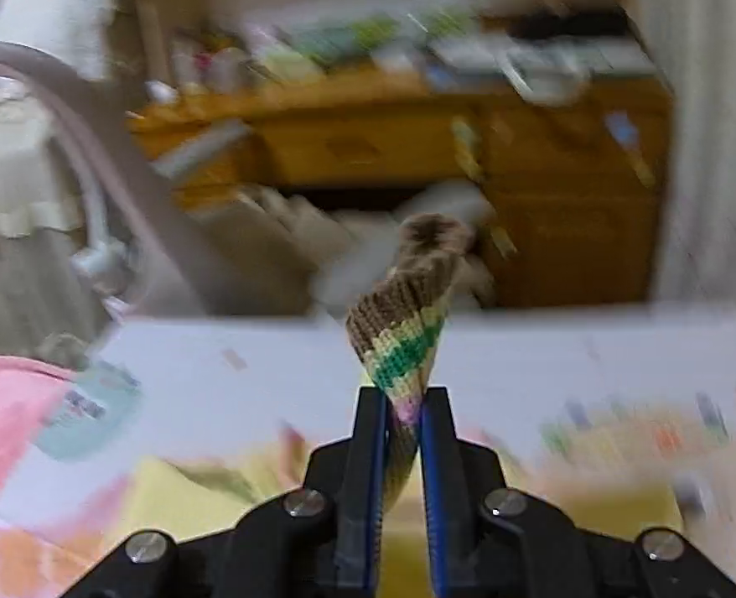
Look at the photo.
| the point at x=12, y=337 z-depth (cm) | 139 |
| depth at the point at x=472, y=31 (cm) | 124 |
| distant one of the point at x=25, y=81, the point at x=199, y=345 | point at x=199, y=345 |
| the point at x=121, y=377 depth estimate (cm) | 43 |
